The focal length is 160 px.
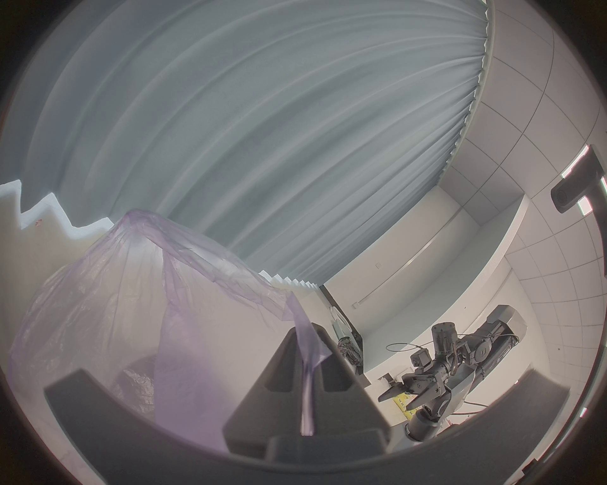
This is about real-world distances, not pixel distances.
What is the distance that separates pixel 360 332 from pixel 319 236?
1.846 metres

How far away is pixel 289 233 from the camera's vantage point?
3.083 feet

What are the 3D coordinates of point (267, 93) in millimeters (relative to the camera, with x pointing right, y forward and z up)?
(-88, 311, 369)

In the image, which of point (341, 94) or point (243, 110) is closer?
point (243, 110)

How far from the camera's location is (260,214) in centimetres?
64.2

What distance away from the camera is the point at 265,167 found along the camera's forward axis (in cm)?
47.6

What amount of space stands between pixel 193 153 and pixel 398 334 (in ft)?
6.800

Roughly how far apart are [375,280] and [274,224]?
6.538 feet

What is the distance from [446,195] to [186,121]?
10.470 feet

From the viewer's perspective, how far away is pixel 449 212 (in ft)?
6.667

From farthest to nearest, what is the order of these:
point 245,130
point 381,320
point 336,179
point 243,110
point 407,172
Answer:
point 381,320 → point 407,172 → point 336,179 → point 245,130 → point 243,110

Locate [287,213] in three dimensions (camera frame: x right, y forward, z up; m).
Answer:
(-0.075, 0.779, 0.142)

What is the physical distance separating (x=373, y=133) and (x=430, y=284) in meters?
2.339

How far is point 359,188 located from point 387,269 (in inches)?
66.02

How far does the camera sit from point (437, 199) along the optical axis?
211.7 cm

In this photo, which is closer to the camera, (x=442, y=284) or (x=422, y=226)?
(x=442, y=284)

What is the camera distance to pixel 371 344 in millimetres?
1704

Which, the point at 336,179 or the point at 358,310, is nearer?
the point at 336,179

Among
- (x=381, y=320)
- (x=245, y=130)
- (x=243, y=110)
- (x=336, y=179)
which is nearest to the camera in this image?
(x=243, y=110)

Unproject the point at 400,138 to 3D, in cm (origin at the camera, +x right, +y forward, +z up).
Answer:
(57.6, 78.7, 62.6)

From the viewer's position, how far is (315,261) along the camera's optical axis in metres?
1.533

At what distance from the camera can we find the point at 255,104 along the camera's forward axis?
317 mm

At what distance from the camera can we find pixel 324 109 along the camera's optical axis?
0.442 m
